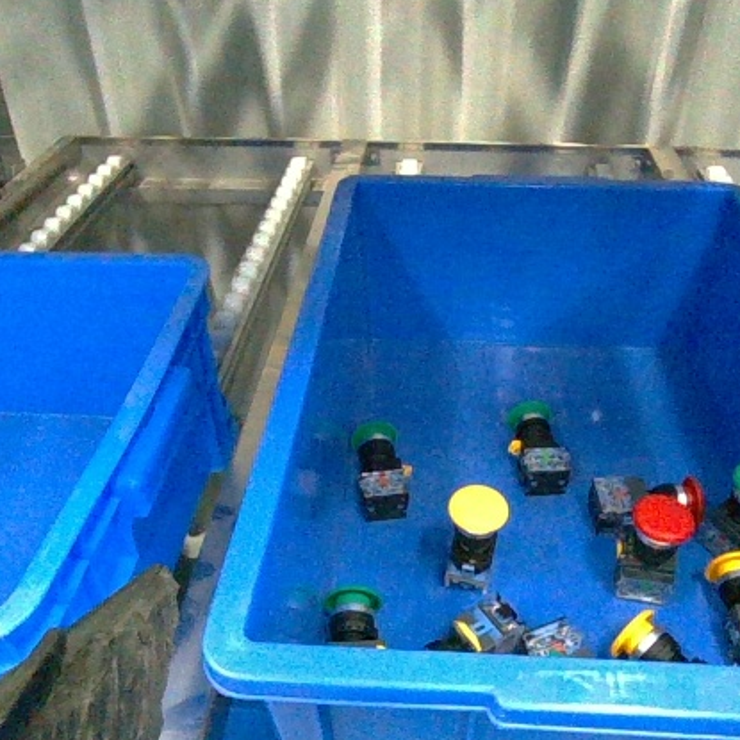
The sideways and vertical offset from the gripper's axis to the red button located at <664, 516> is 16.6 cm to the right and 20.8 cm down.
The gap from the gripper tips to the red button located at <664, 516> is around 39.7 cm.
